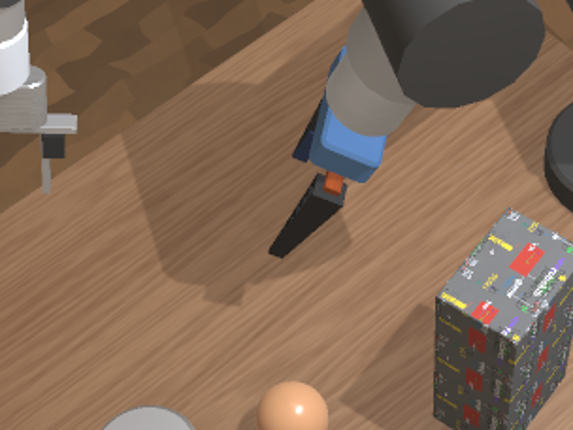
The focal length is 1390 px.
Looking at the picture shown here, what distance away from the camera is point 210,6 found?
2.526m

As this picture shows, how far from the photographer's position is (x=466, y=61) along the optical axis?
852 mm

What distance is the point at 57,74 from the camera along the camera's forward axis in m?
2.461

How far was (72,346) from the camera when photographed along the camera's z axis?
1.149 metres

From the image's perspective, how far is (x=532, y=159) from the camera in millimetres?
1221

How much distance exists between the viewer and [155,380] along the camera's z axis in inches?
44.27

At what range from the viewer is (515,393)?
0.978m

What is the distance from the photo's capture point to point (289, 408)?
103.7 cm
